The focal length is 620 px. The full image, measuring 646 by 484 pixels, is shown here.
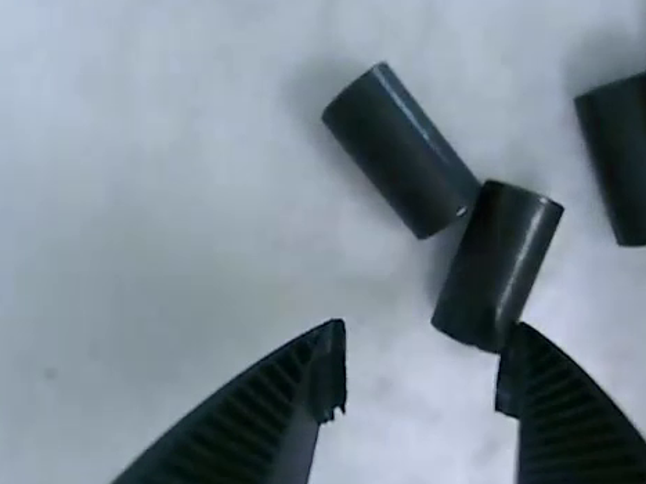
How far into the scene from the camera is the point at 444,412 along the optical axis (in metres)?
0.149

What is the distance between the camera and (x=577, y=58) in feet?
0.449

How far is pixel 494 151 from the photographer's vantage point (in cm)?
14.0

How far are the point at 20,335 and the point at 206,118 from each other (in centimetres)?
6.6

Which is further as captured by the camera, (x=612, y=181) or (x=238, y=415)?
(x=612, y=181)

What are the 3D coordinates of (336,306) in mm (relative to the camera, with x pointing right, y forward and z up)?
(3, 146, -15)

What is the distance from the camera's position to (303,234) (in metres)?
0.144

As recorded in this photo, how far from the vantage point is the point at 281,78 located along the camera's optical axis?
0.140 metres

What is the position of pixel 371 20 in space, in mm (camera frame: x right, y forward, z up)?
(11, 137, 49)

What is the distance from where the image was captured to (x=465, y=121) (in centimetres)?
13.9

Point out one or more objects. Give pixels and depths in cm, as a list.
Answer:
- tabletop (93, 83): 14.1 cm

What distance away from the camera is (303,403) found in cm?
11.0

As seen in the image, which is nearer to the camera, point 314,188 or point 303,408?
point 303,408

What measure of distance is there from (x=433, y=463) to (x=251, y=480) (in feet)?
0.247

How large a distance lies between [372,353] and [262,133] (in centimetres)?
5.7

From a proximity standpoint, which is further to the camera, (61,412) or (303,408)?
(61,412)

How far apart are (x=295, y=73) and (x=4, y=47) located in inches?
2.42

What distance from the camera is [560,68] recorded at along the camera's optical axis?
137 mm
